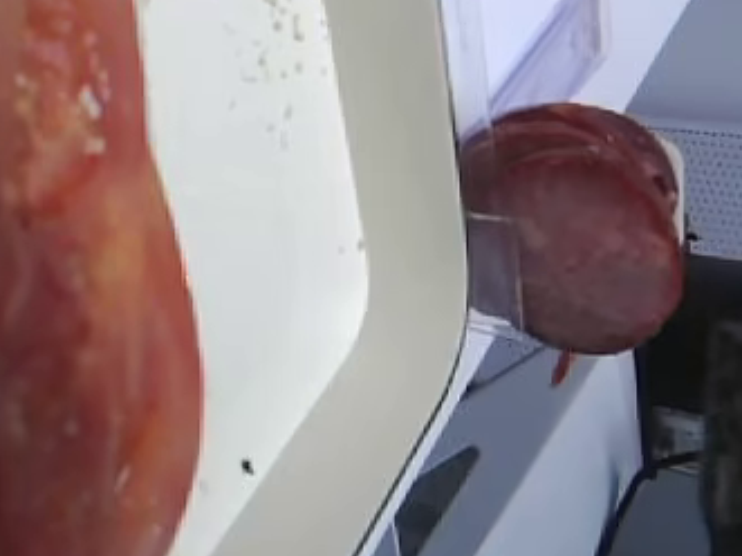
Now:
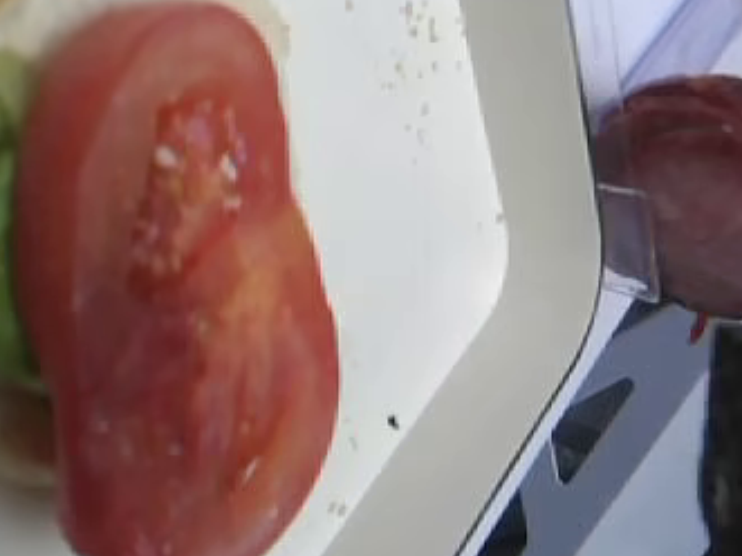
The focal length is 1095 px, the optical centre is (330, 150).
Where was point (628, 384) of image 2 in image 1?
[473, 453]
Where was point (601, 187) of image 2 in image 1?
[467, 210]
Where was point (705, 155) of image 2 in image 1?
[570, 178]
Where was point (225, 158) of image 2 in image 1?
[86, 90]
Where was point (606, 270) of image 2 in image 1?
[470, 304]
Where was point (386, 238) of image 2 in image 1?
[244, 252]
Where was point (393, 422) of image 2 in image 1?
[247, 467]
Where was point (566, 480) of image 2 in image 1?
out of view
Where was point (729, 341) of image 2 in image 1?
on the gripper
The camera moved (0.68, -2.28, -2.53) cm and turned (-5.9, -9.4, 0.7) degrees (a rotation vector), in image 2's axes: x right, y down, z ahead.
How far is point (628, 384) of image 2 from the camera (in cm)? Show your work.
Same point in image 1: (473, 453)
Lens distortion: small
Without the rotation = (473, 453) rotated by (5.9, 9.4, -0.7) degrees = (659, 340)
Disparity in y = 340 - 384 = -44 px
Pixels from centre = 340 - 150 = 190 px
Depth = (focal length · move down - pixels from centre · move ahead) / disparity = (1095 · (-2.28) - 190 · (-2.53)) / (-44) = (-2496.6 - (-480.7)) / (-44) = -2015.9 / (-44) = 45.8 cm
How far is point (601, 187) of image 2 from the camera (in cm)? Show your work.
Same point in image 1: (467, 210)
Lens distortion: small
Without the rotation = (467, 210) rotated by (5.9, 9.4, -0.7) degrees = (655, 94)
Disparity in y = 94 - 187 = -93 px
Pixels from centre = 94 - 150 = -56 px
Depth = (focal length · move down - pixels from centre · move ahead) / disparity = (1095 · (-2.28) - (-56) · (-2.53)) / (-93) = (-2496.6 - 141.68) / (-93) = -2638.28 / (-93) = 28.4 cm
